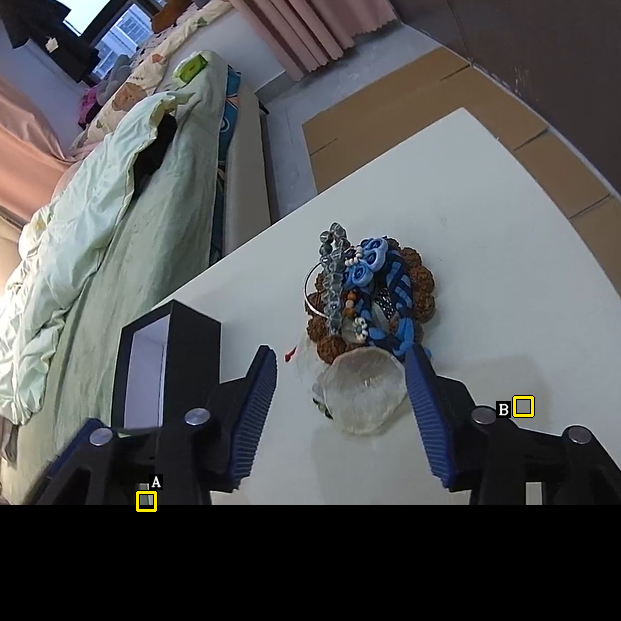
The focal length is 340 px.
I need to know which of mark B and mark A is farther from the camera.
Mark A is farther.

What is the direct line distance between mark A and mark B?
~39.1 cm

